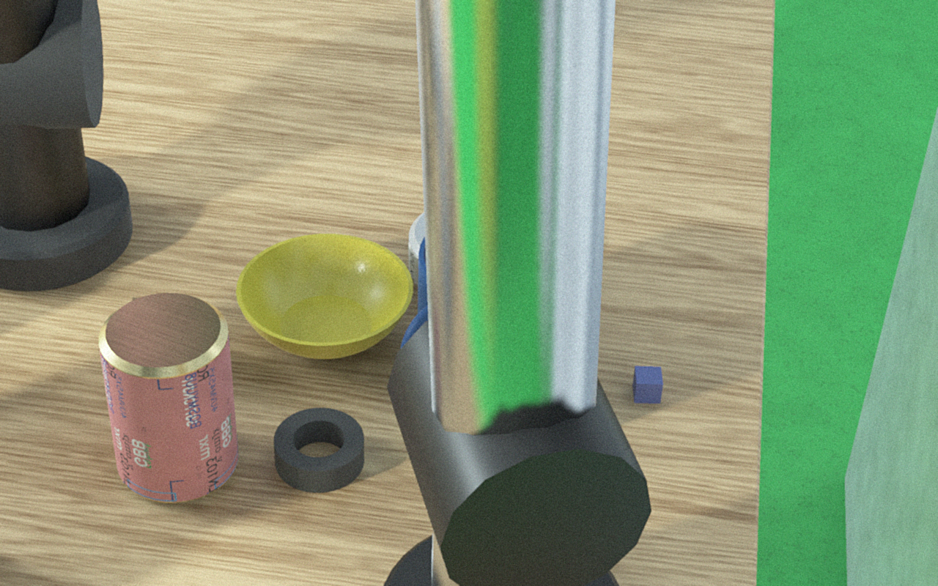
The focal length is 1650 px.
Looking through the camera, the point at 692,454 is about 104.3 centimeters away.
The estimated depth of the can at 170,396 from the camera is 93.7 centimeters.
From the point at 683,218 to the bowl at 325,294 it is 28.0 centimeters.
The estimated distance from the can at 170,396 to the block at 647,384 is 31.3 centimeters.
Along the camera's viewing axis, the bowl at 325,294 is 114.6 centimeters out.
